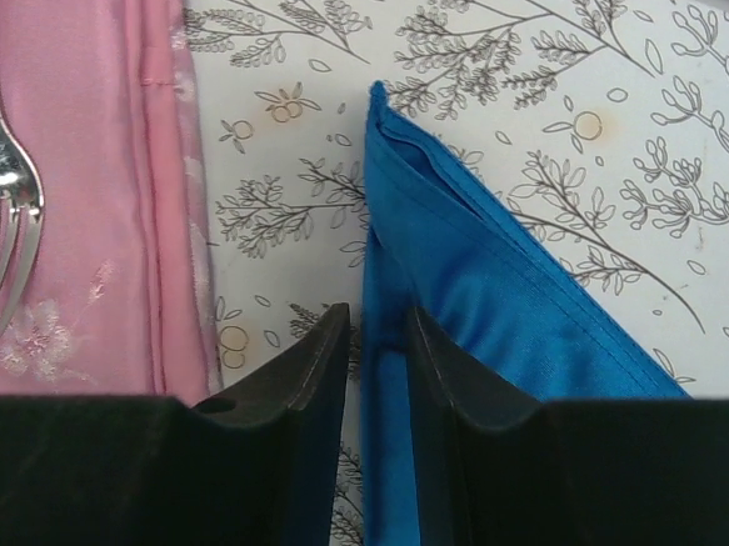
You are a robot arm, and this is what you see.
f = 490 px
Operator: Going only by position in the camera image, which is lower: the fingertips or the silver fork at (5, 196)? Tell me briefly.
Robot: The fingertips are lower in the camera image.
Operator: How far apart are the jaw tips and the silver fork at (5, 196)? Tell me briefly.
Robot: From the fingertips, the distance to the silver fork at (5, 196) comes to 11.4 cm.
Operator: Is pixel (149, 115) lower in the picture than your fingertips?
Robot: No.
